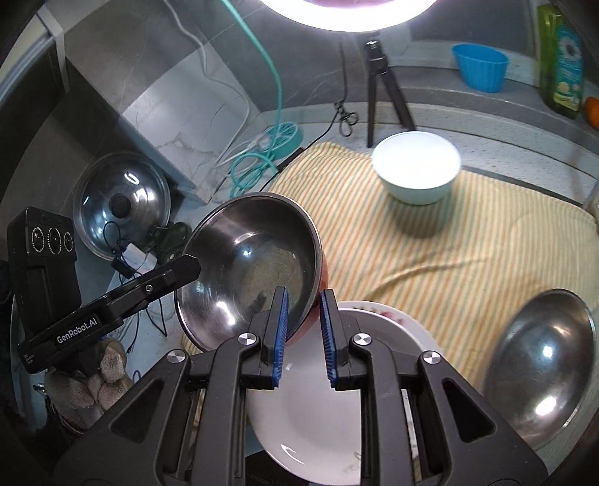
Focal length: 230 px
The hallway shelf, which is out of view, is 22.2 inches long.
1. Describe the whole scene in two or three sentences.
A black gripper with blue-edged jaws is at a metal bowl above a counter partly covered by a striped cloth. White dishes and more metal bowls sit around it, with a blue cup and a green bottle on a ledge at the back. A bright ring light on a tripod stands at the top, with loose cables to its left.
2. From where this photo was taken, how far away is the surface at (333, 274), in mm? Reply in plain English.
The range from the camera to the surface at (333, 274) is 276 mm.
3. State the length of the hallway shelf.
22.2 inches
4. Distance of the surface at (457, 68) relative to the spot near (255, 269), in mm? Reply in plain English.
Between the spot near (255, 269) and the surface at (457, 68), the distance is 531 mm.
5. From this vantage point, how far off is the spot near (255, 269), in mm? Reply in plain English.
Looking through the camera, the spot near (255, 269) is about 170 mm away.
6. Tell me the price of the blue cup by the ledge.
Can't tell from the photo.
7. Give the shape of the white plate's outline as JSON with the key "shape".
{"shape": "round"}
